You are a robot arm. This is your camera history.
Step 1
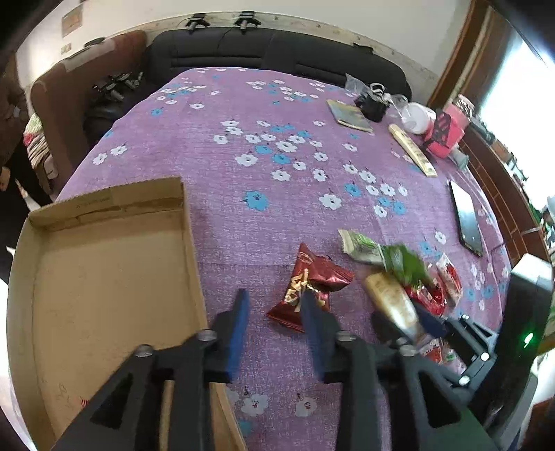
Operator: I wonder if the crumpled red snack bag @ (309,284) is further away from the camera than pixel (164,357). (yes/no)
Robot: yes
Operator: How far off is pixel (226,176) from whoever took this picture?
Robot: 0.230 m
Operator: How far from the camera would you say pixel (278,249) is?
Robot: 0.196 m
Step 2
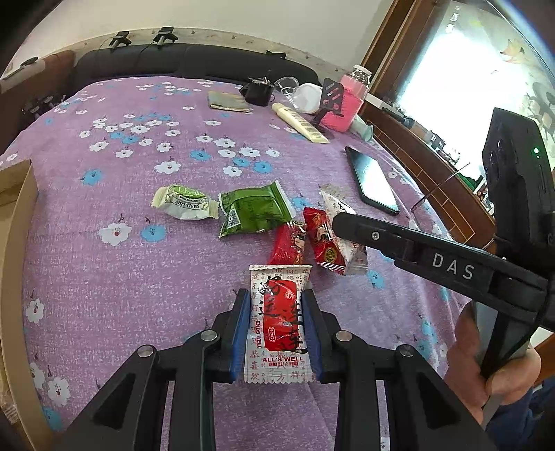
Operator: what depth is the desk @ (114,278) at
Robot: 0.111 m
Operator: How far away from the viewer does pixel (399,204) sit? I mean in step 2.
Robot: 0.304 m
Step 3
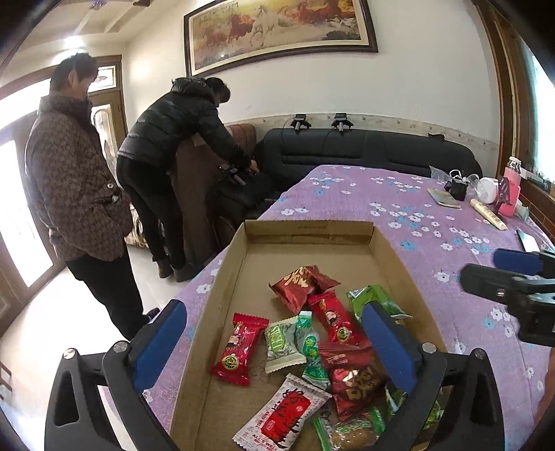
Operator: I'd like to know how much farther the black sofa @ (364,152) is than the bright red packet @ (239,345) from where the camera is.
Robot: 1.190 m
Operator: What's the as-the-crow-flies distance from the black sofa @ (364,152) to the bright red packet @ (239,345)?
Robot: 1.547 m
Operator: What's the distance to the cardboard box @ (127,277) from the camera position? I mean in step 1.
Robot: 0.150 m
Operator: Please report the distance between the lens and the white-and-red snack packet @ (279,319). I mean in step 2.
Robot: 0.107 m
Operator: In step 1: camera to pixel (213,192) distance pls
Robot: 0.215 m
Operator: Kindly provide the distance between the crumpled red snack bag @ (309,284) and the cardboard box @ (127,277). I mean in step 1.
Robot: 0.153 m
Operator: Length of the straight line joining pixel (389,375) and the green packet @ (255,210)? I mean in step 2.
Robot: 0.142 m
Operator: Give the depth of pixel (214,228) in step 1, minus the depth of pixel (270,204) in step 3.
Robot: -1.206 m
